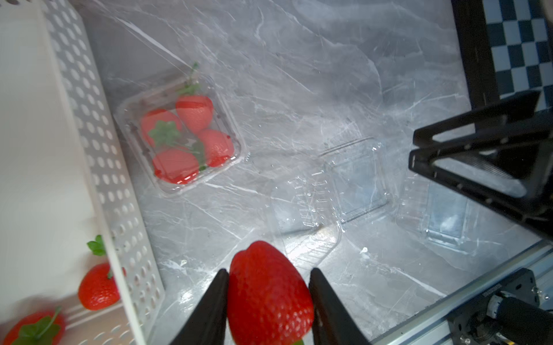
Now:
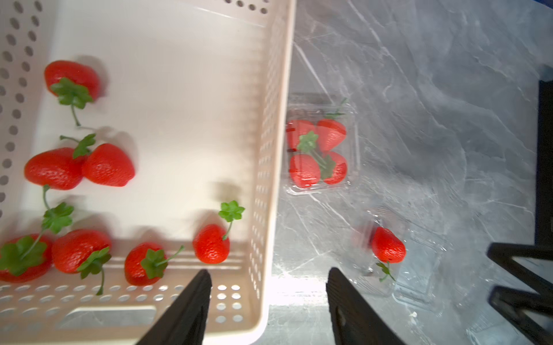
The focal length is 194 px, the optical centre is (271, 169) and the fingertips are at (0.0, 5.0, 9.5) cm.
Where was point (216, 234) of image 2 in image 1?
[97, 276]
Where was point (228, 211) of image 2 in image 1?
[100, 248]
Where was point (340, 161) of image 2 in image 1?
[214, 139]
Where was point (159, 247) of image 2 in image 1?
[44, 314]
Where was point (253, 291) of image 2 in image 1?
[150, 319]
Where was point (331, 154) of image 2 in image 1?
[203, 133]
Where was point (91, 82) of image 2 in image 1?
out of view
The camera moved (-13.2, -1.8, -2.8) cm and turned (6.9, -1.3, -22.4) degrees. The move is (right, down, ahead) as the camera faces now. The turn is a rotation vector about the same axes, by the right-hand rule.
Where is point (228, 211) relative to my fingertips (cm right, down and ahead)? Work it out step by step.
In image 1: (100, 248)
Lens distortion: small
With the camera's turn undone = (100, 248) rotated by (-6.9, 1.3, 22.4) degrees = (80, 201)
Parallax in x = 80 - 228 = -148 px
Pixels from centre = 80 - 271 = -191 px
Depth = (focal length * move right - pixels from centre * move ahead) / parallax = (194 * (-13.2) - (-191) * (-2.8)) / (-148) = (-2560.8 - 534.8) / (-148) = -3095.6 / (-148) = 20.9 cm
Right of the camera: about -4.7 cm
Down from the camera: about 4.2 cm
From the fingertips = (right, down, depth) - fingertips = (-4.7, 4.2, 20.9) - (0.0, 5.0, 9.5) = (-4.7, -0.8, 11.4) cm
Between the fingers? no
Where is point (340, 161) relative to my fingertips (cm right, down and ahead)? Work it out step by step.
In image 1: (214, 139)
Lens distortion: small
With the camera's turn undone = (214, 139) rotated by (-6.9, 1.3, 22.4) degrees = (230, 144)
Parallax in x = 230 - 340 = -110 px
Pixels from centre = 230 - 271 = -41 px
Depth = (focal length * move right - pixels from centre * move ahead) / parallax = (194 * (-13.2) - (-41) * (-2.8)) / (-110) = (-2560.8 - 114.8) / (-110) = -2675.6 / (-110) = 24.3 cm
Right of the camera = (x - centre x) * depth / focal length = (340 - 271) * 24.3 / 194 = 8.6 cm
Down from the camera = (y - centre y) * depth / focal length = (161 - 169) * 24.3 / 194 = -1.0 cm
From the fingertips = (right, down, depth) - fingertips = (8.6, -1.0, 24.3) - (0.0, 5.0, 9.5) = (8.6, -6.0, 14.8) cm
Between the fingers? no
